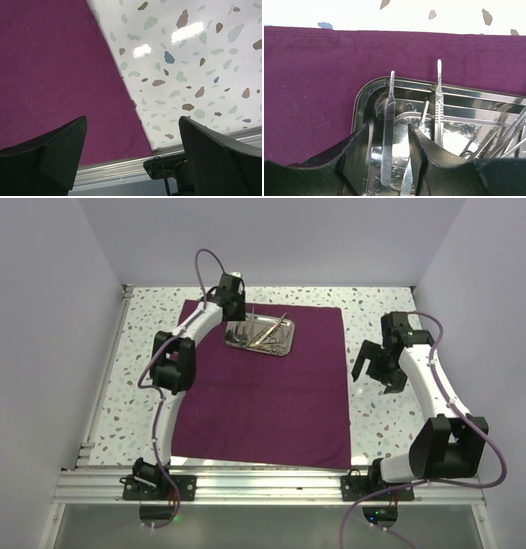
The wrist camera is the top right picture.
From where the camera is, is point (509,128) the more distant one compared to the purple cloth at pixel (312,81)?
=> yes
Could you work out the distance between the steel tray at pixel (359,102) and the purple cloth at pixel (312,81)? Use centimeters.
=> 5.0 centimeters
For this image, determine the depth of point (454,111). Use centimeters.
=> 17.8 centimeters
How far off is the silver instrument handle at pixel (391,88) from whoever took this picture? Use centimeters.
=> 16.6 centimeters
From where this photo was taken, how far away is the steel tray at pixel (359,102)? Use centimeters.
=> 16.2 centimeters
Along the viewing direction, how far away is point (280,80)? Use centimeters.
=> 15.6 centimeters
